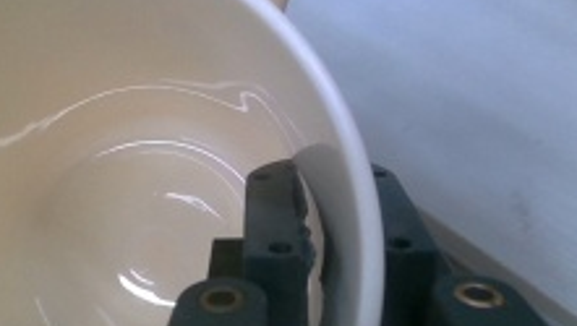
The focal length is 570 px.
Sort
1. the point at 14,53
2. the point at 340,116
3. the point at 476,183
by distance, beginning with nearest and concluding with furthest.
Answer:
the point at 340,116
the point at 14,53
the point at 476,183

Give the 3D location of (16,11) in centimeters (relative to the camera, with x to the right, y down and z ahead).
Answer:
(-5.0, -2.8, 10.3)

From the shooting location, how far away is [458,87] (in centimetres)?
21.0

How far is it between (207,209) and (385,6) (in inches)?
4.72

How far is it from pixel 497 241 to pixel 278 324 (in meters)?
0.122

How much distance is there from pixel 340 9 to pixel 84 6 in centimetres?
14.2

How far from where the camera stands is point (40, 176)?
0.517ft

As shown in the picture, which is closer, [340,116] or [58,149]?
[340,116]

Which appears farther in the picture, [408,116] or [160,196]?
[408,116]

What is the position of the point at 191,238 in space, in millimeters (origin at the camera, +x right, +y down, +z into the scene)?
(-28, 22, 163)

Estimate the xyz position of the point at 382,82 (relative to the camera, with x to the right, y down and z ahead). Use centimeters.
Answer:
(3.4, -3.0, 21.1)

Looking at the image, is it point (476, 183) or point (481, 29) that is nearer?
point (476, 183)

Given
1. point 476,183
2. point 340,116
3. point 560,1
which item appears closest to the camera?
point 340,116

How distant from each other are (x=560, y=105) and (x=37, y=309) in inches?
7.31

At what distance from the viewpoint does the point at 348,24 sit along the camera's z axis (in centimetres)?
22.6

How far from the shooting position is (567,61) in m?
0.219

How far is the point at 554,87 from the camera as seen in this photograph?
0.211 metres

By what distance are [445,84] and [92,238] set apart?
0.439ft

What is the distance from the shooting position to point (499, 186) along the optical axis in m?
0.188

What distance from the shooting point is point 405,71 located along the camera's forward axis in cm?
21.3

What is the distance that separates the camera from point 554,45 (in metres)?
0.223

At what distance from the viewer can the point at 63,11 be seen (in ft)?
0.351

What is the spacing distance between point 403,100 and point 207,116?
0.276 ft
